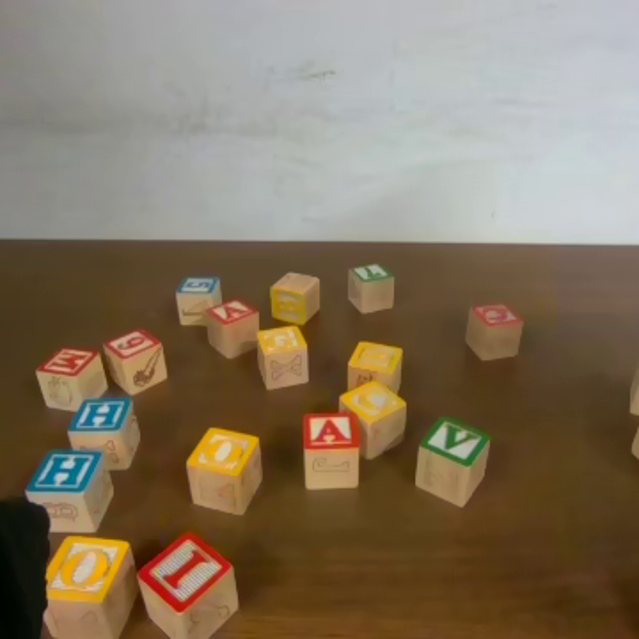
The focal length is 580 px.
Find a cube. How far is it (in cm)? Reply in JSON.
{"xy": [455, 446], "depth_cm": 30.8}
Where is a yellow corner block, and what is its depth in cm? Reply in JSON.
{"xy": [87, 560], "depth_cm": 24.8}
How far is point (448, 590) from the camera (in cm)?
27.0
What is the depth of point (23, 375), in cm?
41.8
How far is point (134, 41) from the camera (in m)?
0.526
